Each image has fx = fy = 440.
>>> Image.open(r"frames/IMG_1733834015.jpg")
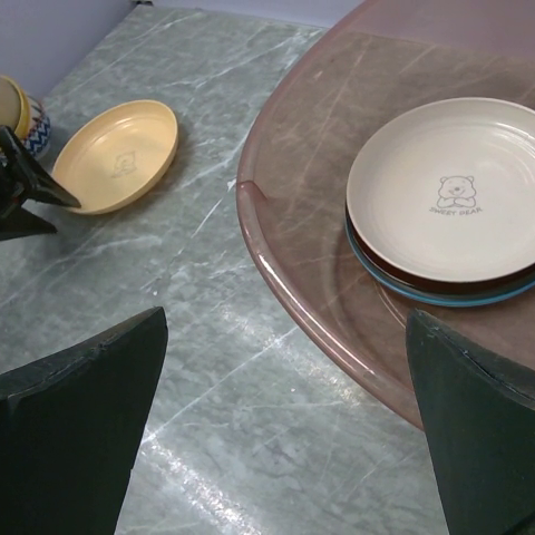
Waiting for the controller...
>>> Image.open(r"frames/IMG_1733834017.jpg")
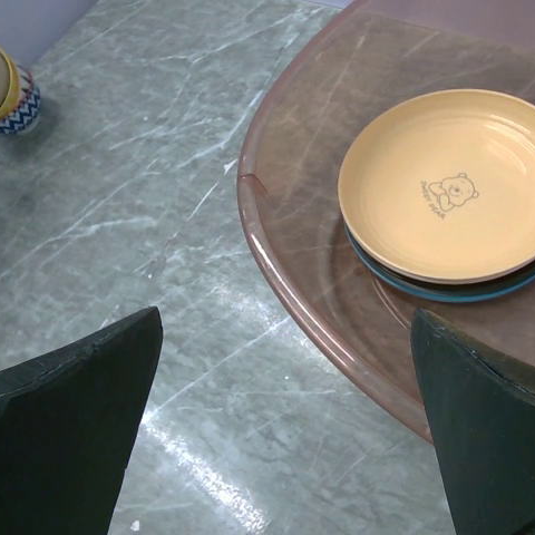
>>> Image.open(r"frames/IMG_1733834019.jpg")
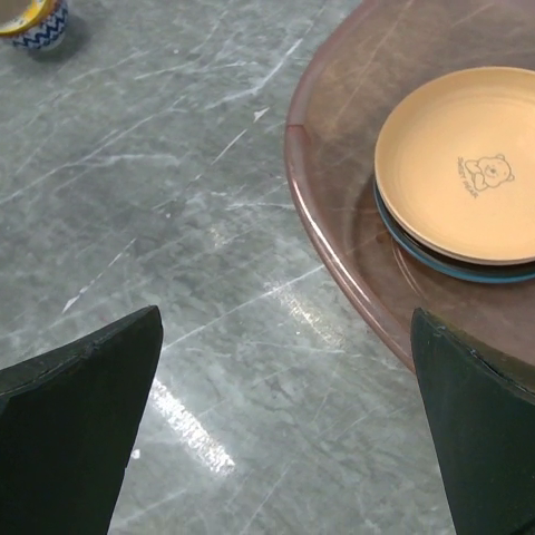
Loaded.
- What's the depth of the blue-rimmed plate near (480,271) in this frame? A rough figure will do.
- Approx. 0.36m
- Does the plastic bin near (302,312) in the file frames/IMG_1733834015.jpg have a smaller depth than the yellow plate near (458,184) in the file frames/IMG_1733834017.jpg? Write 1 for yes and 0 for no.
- 1
